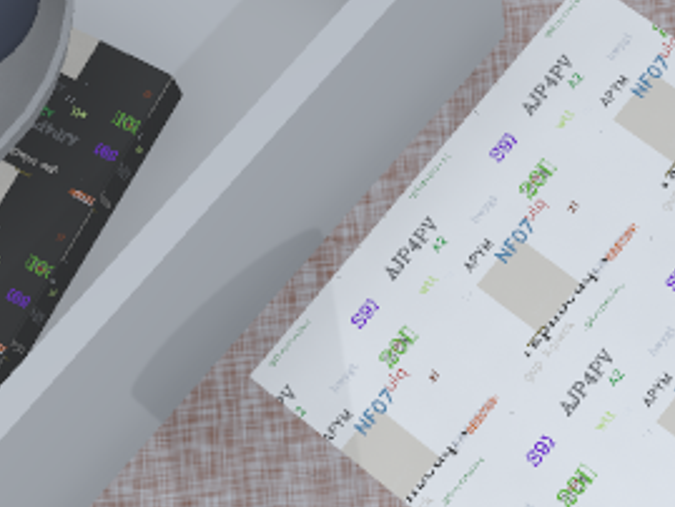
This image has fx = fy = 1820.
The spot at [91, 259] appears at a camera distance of 28.4 inches.
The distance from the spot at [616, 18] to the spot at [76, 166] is 8.7 inches.
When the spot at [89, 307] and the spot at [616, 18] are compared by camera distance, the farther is the spot at [616, 18].
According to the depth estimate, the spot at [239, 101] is 28.9 inches from the camera.
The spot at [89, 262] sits 28.4 inches from the camera.
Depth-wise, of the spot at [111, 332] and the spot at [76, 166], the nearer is the spot at [111, 332].
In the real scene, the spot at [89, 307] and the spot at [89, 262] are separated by 5.2 inches, point to point.
